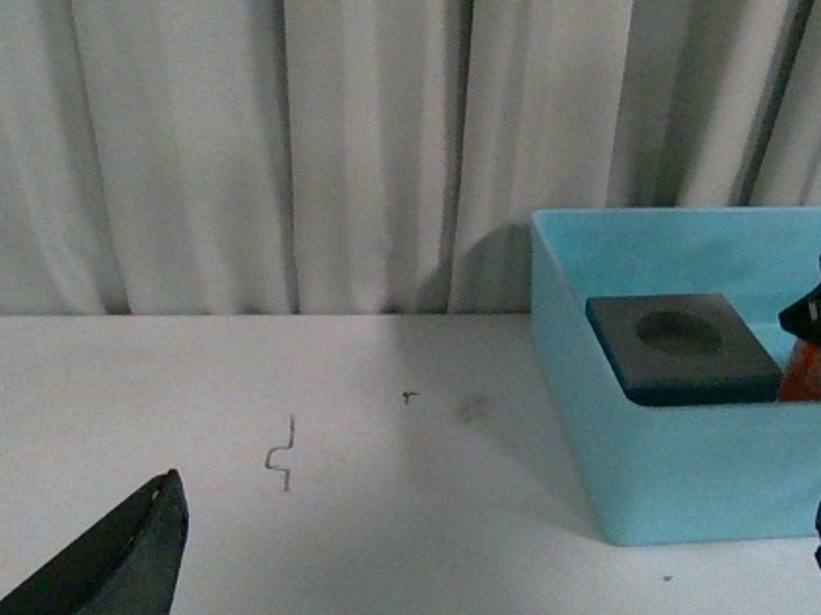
- Quick check: fingertips to the blue box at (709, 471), along the approach axis, how far in centimeters?
- Approx. 22.4 cm.
- How far do I need to slide sideways to line up with the blue box in centimeters?
- 14.1 cm right, roughly.
